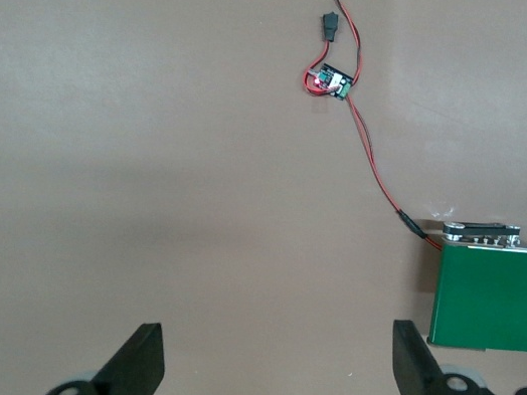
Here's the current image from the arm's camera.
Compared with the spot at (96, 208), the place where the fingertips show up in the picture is lower.
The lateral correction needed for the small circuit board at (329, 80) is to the right.
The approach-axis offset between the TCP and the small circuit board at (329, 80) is 16.2 inches.
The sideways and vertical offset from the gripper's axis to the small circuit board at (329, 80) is 1.8 inches right and 6.8 inches up.
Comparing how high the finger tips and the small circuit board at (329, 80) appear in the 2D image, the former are lower.
